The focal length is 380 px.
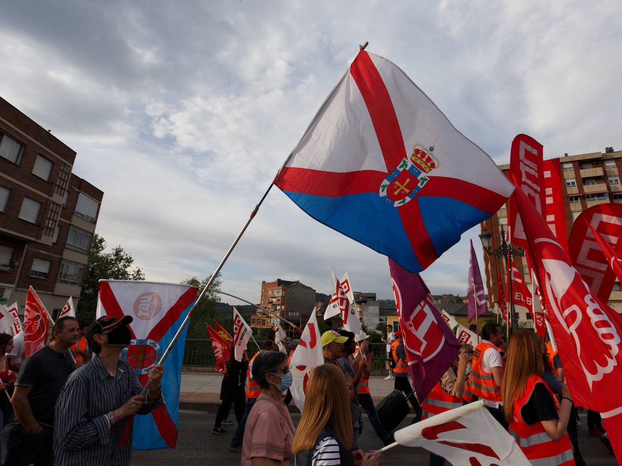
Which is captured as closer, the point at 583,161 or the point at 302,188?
the point at 302,188

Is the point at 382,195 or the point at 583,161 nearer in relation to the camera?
the point at 382,195

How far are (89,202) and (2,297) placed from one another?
12.1 metres

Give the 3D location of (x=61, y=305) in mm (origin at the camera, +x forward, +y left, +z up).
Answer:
(32425, 20523, -5981)

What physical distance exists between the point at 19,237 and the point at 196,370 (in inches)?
773

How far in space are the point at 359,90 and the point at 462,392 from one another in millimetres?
3736

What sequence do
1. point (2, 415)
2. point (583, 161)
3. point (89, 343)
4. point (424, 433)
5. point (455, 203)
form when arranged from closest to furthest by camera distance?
point (424, 433) < point (89, 343) < point (455, 203) < point (2, 415) < point (583, 161)

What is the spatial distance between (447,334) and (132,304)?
365 centimetres

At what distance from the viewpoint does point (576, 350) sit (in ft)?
9.32

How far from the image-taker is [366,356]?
6.20 metres

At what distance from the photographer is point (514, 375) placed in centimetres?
297

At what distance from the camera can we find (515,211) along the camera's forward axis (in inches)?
159

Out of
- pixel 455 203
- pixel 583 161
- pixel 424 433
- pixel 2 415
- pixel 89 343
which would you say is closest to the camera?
pixel 424 433

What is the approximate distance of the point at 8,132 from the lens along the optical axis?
25865 millimetres

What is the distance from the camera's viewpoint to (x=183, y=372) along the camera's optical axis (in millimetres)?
15732

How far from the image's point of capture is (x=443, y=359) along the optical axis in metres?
4.38

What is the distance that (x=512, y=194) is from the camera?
3.58 m

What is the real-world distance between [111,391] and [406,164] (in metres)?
3.12

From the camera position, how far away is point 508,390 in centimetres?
298

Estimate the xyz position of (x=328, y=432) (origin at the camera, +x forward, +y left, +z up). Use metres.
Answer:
(2.07, -0.10, -1.09)

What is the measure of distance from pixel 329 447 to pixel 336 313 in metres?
7.89

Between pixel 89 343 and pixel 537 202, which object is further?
pixel 537 202

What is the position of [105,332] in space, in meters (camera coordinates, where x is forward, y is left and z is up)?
(2.65, 1.39, -0.67)
